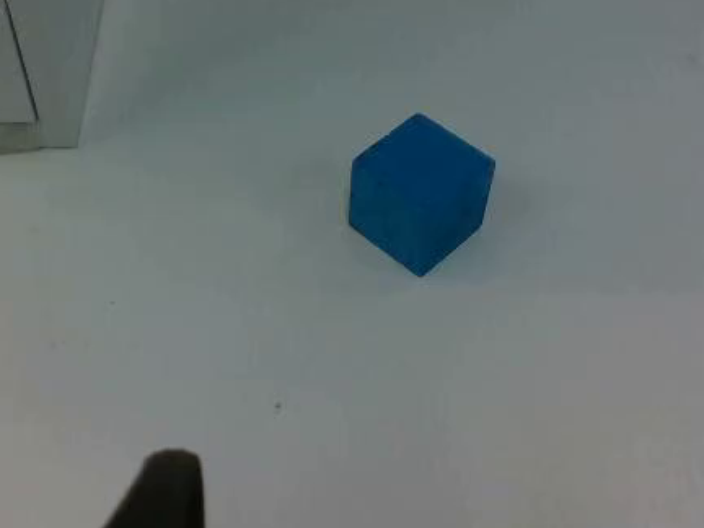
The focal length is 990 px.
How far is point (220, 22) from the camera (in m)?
0.616
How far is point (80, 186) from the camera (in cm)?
53.0
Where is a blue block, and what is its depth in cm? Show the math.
Position in the image: (422, 181)
Edges: (378, 246), (457, 137)
Apparent size = sqrt((457 - 378)**2 + (246 - 137)**2) = 135 px
True size ~ 6.5 cm
Depth = focal length * true size / apparent size = 990 * 6.5 / 135 = 47.7 cm
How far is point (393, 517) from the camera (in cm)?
40.5
